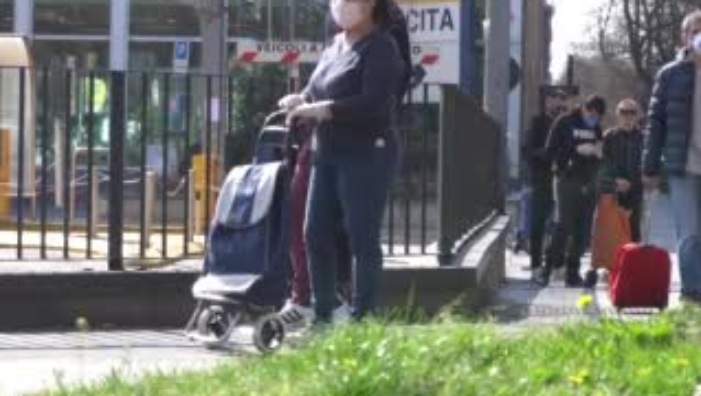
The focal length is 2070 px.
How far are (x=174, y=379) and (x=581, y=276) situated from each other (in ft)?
38.1

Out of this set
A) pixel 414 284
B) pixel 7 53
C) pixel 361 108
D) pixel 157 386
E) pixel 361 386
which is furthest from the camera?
pixel 7 53

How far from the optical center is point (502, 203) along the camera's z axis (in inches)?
870

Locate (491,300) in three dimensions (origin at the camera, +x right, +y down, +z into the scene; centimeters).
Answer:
(95, 69, 1407)

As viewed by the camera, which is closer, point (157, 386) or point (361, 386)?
point (361, 386)

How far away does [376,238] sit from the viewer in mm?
9218

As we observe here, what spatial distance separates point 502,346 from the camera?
6896mm

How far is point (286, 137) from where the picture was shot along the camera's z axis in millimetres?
10327

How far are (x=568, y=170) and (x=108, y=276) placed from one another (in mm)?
6472

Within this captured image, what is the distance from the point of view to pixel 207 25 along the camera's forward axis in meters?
17.7

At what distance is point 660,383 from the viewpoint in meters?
6.58

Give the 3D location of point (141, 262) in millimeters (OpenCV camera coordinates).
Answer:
(-1314, 409, 13014)

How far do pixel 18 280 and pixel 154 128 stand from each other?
1523 mm

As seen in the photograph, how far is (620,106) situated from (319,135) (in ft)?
30.4

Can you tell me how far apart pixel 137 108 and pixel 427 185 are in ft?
6.88

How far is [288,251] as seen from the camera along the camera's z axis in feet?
33.2

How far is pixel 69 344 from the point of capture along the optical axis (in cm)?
1098

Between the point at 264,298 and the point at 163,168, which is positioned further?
the point at 163,168

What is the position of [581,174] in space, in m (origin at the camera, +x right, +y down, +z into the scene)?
(1.96, -0.20, 17.65)

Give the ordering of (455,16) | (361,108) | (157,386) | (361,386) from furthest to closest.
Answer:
1. (455,16)
2. (361,108)
3. (157,386)
4. (361,386)

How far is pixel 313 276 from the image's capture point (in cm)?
938

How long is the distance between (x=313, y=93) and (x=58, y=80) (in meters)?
3.37

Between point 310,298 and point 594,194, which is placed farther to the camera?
point 594,194
